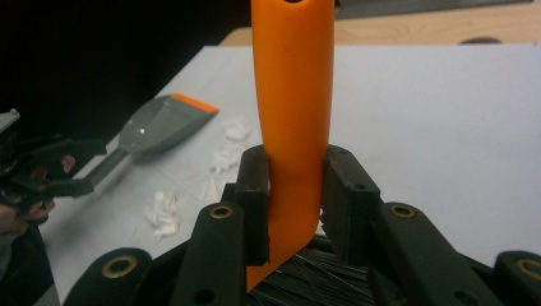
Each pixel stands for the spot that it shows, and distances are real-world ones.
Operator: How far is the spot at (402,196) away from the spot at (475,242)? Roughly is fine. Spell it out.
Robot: Six centimetres.
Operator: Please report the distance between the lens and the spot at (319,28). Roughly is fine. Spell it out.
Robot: Eight centimetres.
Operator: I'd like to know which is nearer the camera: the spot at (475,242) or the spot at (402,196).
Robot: The spot at (475,242).
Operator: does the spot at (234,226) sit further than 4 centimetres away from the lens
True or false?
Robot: True.
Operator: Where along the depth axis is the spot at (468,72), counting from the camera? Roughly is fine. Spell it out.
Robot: Twenty-seven centimetres.
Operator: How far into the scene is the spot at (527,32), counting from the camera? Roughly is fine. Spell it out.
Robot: Twenty-nine centimetres.
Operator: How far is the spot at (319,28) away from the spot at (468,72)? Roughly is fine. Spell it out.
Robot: Twenty-seven centimetres.
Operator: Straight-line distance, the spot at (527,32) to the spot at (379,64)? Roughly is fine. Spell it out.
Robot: Fifteen centimetres.
